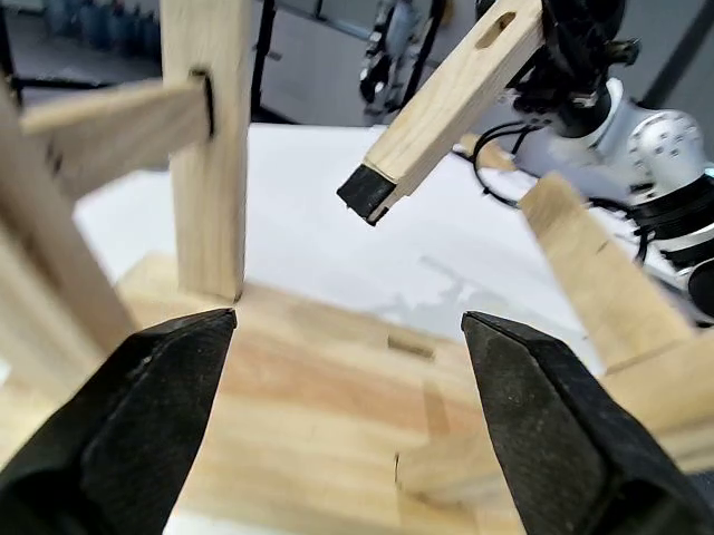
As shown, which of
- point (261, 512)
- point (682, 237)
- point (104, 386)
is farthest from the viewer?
point (682, 237)

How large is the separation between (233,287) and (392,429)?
14.3cm

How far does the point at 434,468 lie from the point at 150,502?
0.473 ft

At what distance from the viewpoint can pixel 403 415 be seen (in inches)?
8.55

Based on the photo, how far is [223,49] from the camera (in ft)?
0.513

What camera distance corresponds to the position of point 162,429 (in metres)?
0.064

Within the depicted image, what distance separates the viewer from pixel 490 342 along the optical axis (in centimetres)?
8.3

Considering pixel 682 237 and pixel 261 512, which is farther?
pixel 682 237

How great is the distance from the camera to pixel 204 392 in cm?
8.2

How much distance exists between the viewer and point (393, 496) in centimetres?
17.9

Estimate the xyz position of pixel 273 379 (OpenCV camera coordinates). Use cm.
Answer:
(-5.1, 5.4, 20.6)

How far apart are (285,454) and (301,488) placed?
0.019 metres

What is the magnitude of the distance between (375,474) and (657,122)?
0.348m

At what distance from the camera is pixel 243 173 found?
0.199m

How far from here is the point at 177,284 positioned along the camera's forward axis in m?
0.242

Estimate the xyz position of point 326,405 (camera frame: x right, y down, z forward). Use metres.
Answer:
(-0.019, 0.069, 0.205)

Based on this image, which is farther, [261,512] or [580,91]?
[580,91]

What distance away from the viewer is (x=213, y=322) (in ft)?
0.286

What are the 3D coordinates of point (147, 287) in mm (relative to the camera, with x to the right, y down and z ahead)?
(-143, -3, 231)

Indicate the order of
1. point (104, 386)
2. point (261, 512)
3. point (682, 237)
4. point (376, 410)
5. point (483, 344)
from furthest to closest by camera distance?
1. point (682, 237)
2. point (376, 410)
3. point (261, 512)
4. point (483, 344)
5. point (104, 386)

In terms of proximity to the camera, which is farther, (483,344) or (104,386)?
(483,344)

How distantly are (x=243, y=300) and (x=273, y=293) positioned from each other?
24 millimetres

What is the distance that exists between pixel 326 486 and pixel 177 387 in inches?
5.19
